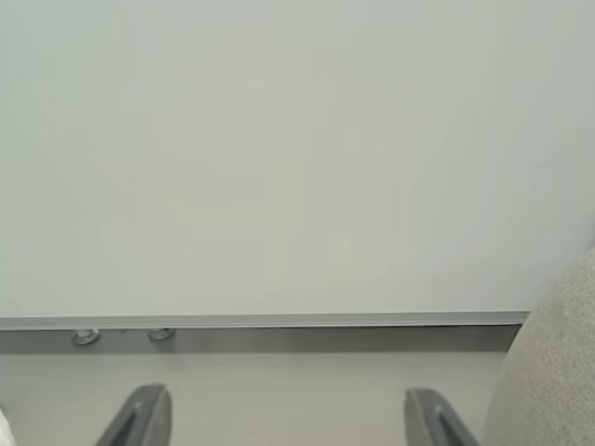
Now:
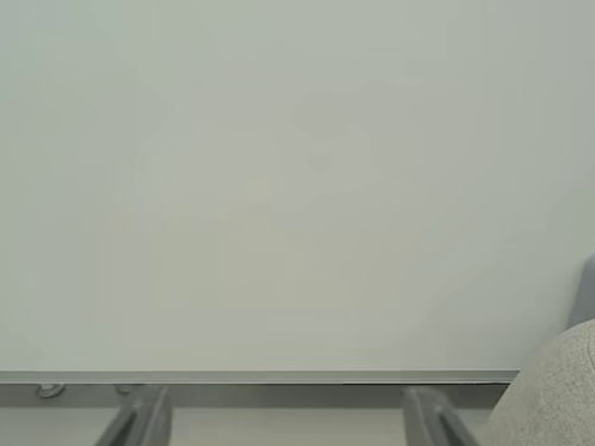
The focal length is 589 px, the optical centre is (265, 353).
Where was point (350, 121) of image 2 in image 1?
[379, 59]
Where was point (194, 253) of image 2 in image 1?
[225, 196]
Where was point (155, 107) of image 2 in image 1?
[188, 49]
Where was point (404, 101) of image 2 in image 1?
[432, 37]
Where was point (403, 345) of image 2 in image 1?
[429, 287]
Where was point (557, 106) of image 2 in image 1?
[583, 40]
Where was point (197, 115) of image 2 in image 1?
[229, 56]
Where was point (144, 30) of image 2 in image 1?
out of view
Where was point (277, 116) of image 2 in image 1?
[307, 56]
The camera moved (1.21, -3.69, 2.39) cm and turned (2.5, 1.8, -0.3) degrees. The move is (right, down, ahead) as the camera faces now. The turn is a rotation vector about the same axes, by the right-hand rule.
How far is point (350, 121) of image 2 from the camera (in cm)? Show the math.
In image 1: (379, 59)
Lens distortion: small
Corrected for the turn = (379, 59) rotated by (-2.5, -1.8, 0.3) degrees = (359, 92)
Parallax in y = 92 - 121 = -29 px
Pixels from centre = 92 - 353 = -261 px
Depth = (focal length * move down - pixels from centre * move ahead) / parallax = (589 * (-3.69) - (-261) * 2.39) / (-29) = (-2173.41 - (-623.79)) / (-29) = -1549.62 / (-29) = 53.4 cm
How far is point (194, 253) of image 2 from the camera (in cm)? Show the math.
In image 1: (225, 196)
Lens distortion: small
Corrected for the turn = (225, 196) rotated by (-2.5, -1.8, 0.3) degrees = (208, 223)
Parallax in y = 223 - 253 = -30 px
Pixels from centre = 223 - 353 = -130 px
Depth = (focal length * move down - pixels from centre * move ahead) / parallax = (589 * (-3.69) - (-130) * 2.39) / (-30) = (-2173.41 - (-310.7)) / (-30) = -1862.71 / (-30) = 62.1 cm
